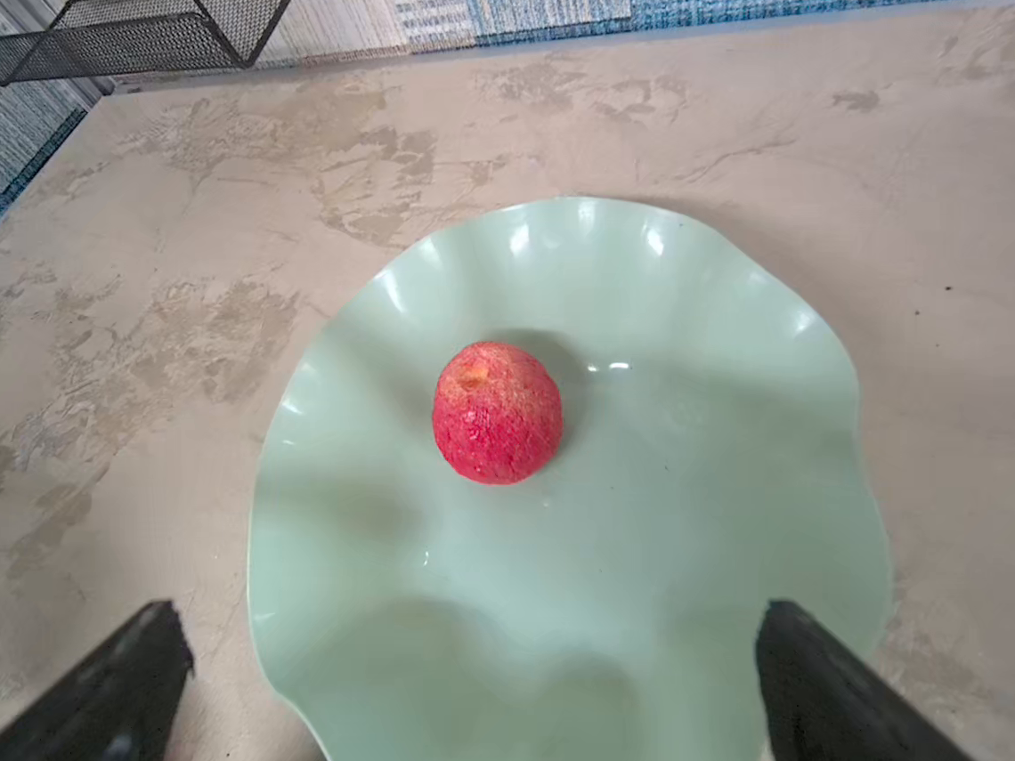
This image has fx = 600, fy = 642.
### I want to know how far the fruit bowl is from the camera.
0.242 m

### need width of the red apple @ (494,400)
0.055 m

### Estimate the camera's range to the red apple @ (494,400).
0.247 m

